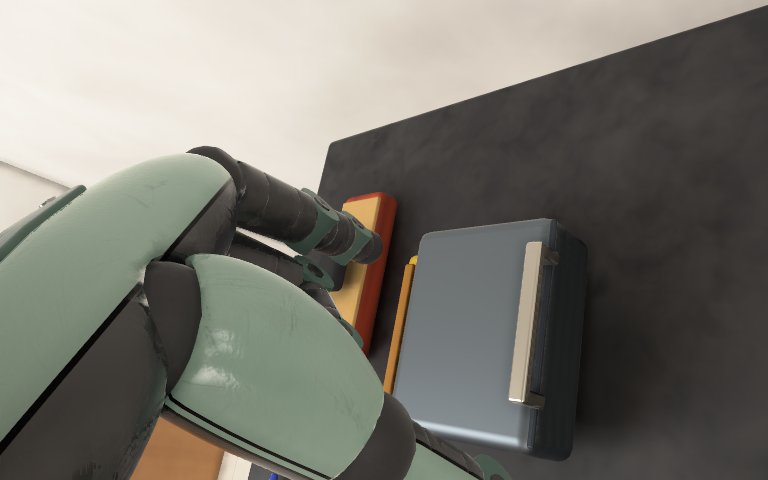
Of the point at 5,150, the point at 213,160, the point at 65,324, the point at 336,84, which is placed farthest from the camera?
the point at 5,150

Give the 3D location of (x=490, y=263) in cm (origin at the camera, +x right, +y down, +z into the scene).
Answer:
(6.8, 1.5, 36.4)

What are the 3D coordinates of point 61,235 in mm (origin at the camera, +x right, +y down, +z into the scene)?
(-41, -1, 72)

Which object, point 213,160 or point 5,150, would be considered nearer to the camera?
point 213,160

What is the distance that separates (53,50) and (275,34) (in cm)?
50.7

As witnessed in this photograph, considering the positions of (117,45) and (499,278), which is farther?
(117,45)

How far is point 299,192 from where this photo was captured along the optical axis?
0.144m

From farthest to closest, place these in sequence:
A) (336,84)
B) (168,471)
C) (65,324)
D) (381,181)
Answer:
(168,471), (336,84), (381,181), (65,324)

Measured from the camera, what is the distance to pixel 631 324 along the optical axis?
1.191 feet

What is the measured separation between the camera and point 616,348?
14.34 inches

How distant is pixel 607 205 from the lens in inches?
15.90

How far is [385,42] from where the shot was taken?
35.84 inches

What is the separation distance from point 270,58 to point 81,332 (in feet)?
3.350

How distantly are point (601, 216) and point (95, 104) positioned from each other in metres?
1.267

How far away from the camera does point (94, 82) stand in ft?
4.012

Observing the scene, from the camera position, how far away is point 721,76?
37.9cm

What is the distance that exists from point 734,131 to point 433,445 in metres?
0.353

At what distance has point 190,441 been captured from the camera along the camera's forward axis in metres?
2.150

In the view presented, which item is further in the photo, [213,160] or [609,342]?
[609,342]

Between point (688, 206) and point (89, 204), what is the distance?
1.208 ft

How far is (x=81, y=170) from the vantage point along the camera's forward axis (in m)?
1.791

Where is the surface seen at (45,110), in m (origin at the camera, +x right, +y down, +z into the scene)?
(-0.832, -0.318, 1.409)

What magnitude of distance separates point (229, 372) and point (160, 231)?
0.92 inches
